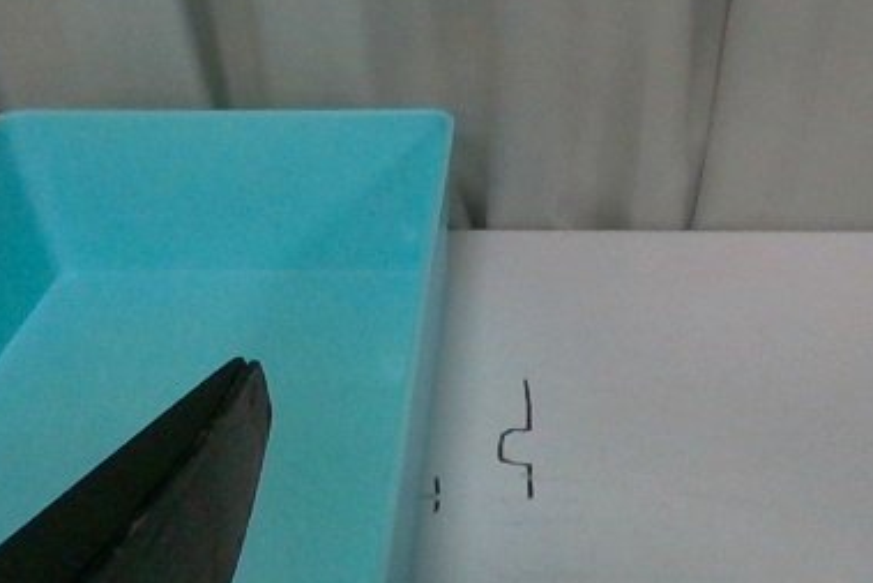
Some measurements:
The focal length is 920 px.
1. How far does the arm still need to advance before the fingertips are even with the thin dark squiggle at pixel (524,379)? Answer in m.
about 0.266 m
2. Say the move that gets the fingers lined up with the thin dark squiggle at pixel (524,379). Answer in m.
left by 0.017 m and down by 0.247 m
